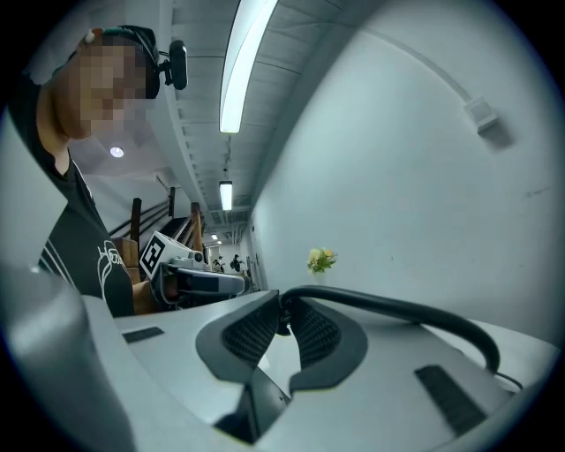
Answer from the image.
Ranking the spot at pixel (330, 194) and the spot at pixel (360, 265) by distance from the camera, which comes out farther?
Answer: the spot at pixel (330, 194)
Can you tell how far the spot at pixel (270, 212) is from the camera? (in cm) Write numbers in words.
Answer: two hundred three centimetres
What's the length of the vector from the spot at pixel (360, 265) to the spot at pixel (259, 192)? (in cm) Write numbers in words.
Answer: two hundred thirty centimetres
